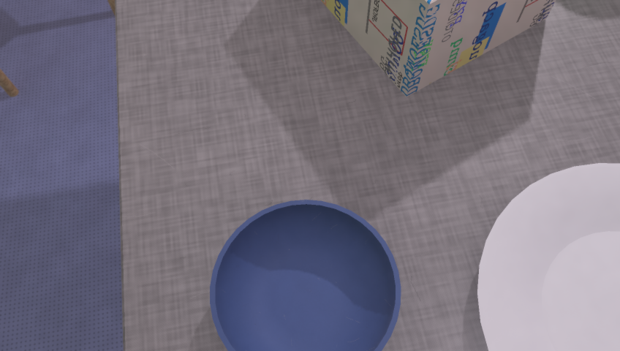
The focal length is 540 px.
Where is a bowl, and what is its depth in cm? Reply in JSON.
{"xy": [305, 282], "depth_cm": 33.3}
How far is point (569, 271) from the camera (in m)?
0.333
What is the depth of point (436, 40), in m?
0.356
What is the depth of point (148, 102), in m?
0.402
